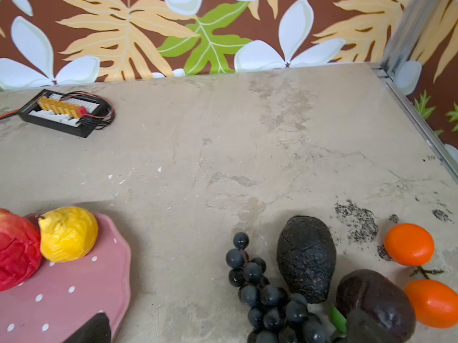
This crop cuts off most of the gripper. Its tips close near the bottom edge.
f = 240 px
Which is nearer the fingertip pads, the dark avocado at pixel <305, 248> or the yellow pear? the dark avocado
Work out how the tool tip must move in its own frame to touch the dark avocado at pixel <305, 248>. 0.073 metres to the right, then 0.056 metres down, then 0.115 metres forward
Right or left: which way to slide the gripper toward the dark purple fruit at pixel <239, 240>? right
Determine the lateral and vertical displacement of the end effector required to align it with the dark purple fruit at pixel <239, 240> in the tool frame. 0.014 metres to the right, then 0.072 metres down
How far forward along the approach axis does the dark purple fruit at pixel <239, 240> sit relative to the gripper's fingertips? around 0.148 metres
